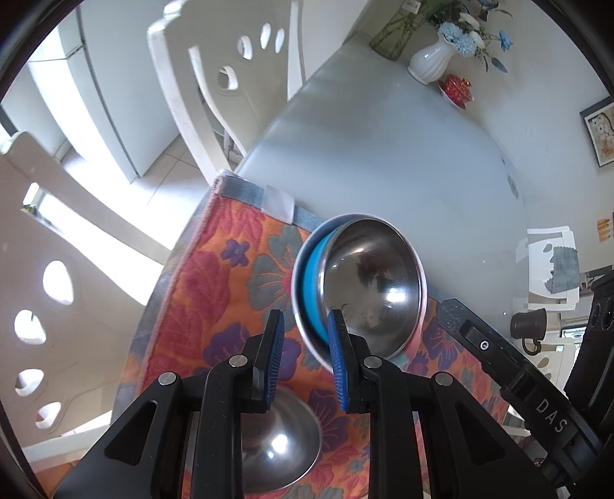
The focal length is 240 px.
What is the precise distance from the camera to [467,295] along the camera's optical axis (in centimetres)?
29.5

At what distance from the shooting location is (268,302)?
0.200m

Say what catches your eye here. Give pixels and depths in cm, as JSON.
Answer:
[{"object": "flowered cloth", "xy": [215, 291], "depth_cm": 18.6}, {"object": "blue bowl", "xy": [314, 285], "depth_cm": 14.6}, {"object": "nested bowls", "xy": [369, 291], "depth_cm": 17.3}]

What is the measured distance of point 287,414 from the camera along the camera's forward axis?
0.456ft

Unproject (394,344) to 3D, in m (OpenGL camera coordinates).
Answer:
(0.071, -0.069, -0.166)

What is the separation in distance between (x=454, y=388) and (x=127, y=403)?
0.815ft

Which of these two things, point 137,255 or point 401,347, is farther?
point 137,255

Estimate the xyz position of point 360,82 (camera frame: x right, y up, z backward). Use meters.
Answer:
(0.102, 0.310, -0.328)

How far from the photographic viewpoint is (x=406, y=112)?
0.350 meters

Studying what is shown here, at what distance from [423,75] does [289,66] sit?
1.061ft

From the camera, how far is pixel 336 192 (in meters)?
0.255

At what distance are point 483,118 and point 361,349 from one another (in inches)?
31.51

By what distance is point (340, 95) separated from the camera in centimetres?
30.1

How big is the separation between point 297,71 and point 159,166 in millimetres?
737

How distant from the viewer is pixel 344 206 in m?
0.254

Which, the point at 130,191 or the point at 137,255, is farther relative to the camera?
the point at 130,191

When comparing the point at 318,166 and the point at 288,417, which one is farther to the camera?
the point at 318,166

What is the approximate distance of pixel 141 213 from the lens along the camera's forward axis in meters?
0.759
